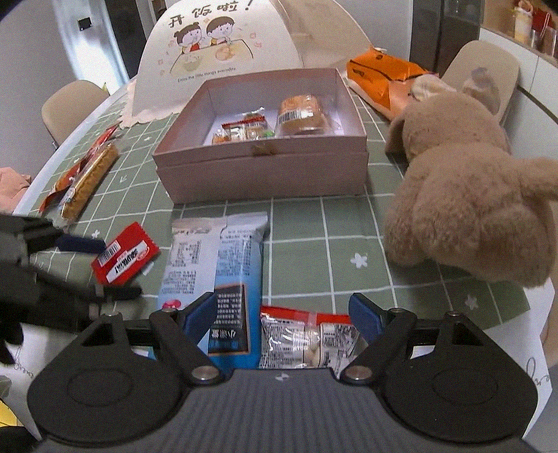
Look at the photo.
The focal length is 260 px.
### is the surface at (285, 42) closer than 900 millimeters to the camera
yes

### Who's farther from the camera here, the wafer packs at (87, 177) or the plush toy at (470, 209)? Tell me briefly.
The wafer packs is farther.

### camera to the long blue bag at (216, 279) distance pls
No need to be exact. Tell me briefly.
That's 190 millimeters.

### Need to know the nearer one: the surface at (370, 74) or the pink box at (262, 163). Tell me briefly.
The pink box at (262, 163) is closer to the camera.

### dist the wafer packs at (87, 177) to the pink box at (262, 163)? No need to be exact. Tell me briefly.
Around 276 millimeters, point to point.

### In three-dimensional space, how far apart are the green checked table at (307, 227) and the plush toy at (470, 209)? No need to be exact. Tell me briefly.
About 146 millimeters apart.

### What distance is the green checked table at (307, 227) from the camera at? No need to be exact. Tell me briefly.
About 231 millimeters.

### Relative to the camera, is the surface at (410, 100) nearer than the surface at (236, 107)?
yes

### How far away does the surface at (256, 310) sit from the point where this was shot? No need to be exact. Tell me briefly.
Estimated at 179 millimeters.

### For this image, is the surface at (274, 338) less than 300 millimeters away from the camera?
yes

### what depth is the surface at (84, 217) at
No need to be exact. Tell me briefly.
It's about 280 millimeters away.

